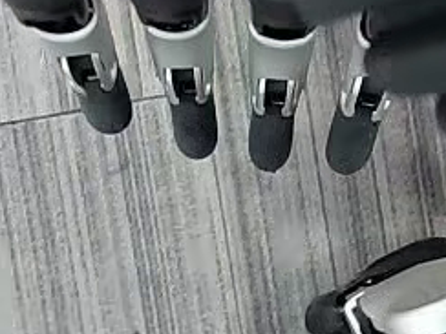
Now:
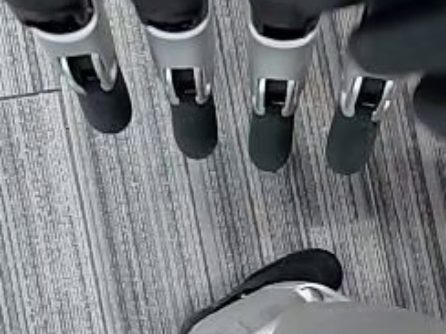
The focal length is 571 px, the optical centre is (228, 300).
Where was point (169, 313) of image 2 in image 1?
[295, 295]
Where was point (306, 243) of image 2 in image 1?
[429, 235]
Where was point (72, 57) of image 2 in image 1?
on the gripper
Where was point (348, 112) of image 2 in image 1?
on the gripper
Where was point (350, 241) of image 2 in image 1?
out of view
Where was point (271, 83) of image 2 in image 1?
on the gripper
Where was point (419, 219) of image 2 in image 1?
out of view
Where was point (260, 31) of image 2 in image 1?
on the gripper
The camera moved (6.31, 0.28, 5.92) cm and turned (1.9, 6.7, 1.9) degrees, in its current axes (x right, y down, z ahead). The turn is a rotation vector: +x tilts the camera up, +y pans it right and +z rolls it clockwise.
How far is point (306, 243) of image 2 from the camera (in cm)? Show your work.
Same point in image 1: (429, 235)
Lens distortion: small
Without the rotation = (429, 235) rotated by (-1.9, -6.7, -1.9) degrees = (354, 251)
Shift in x = 354 - 306 = 48 px
Pixels from centre = 354 - 228 = 126 px
Depth = (focal length * move right - pixels from centre * move ahead) / shift = (571 * 6.31 - 126 * 5.92) / 48 = (3603.01 - 745.92) / 48 = 2857.09 / 48 = 59.5 cm
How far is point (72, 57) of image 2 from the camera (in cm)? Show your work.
Same point in image 1: it moves with the camera, so can't triangulate
Estimated depth ~ 14.2 cm
